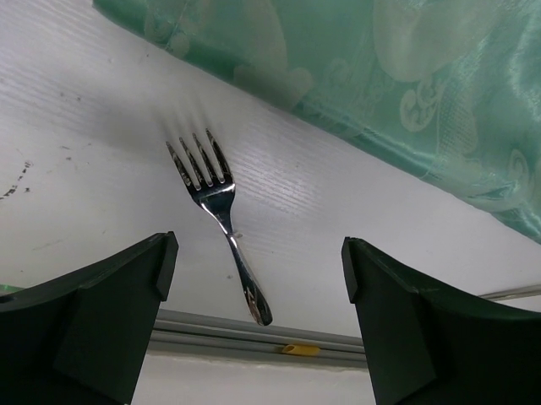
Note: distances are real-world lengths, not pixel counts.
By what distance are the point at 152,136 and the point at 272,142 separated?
62 mm

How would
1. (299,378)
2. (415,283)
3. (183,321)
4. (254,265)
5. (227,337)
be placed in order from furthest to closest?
(299,378)
(227,337)
(183,321)
(254,265)
(415,283)

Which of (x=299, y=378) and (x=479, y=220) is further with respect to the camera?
(x=299, y=378)

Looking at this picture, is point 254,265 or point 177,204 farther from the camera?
point 254,265

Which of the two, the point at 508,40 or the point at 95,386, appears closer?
the point at 95,386

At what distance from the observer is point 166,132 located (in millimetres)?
165

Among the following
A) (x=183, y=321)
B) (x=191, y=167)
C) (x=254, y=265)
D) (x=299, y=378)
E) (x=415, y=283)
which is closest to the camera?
(x=415, y=283)

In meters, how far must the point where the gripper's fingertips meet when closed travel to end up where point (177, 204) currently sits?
0.066

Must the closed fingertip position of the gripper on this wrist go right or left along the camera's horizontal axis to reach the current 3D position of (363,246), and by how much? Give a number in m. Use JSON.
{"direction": "right", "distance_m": 0.042}

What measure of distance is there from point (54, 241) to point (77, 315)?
0.131 metres

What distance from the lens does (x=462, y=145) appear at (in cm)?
20.0

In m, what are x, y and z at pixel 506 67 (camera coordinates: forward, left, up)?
(0.182, -0.131, 0.077)

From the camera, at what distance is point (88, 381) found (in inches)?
3.42

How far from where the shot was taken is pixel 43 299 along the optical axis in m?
0.075

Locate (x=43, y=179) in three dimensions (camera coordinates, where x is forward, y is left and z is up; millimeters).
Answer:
(165, 114, 13)

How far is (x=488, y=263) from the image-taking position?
0.314 metres

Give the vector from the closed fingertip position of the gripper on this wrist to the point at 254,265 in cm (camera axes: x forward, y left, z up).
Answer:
(8.8, 0.5, -2.6)

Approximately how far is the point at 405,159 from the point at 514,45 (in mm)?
80

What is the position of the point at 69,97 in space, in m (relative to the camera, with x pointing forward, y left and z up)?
(0.145, 0.088, 0.048)

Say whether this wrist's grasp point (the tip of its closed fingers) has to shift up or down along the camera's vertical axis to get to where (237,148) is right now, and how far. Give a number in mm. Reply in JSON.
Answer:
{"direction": "up", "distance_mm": 47}

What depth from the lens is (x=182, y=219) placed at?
0.653ft

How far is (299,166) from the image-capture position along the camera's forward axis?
196 millimetres

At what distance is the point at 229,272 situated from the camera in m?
0.236

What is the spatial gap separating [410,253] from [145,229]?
205mm

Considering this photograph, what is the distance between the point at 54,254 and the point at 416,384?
0.650 feet

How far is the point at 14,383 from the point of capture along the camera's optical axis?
0.216 feet

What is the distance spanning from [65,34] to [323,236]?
18.3 centimetres
